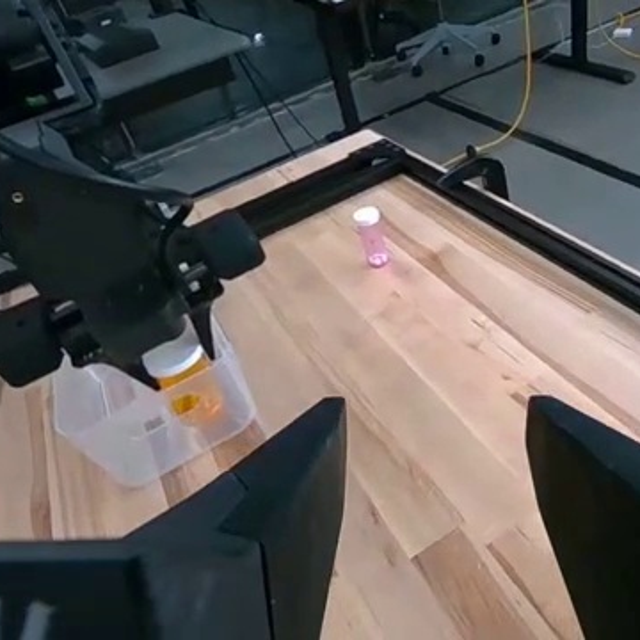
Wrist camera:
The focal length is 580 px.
Sideways, where's the bin at <139, 427> compared to the fingertips?
1) 20.3 centimetres left 2) 20.3 centimetres right
1)
By how much should the gripper move forward to bring its tips level with the bin at <139, 427>?
1) 28.5 centimetres 2) 14.2 centimetres 3) 20.1 centimetres 4) 10.0 centimetres
1)
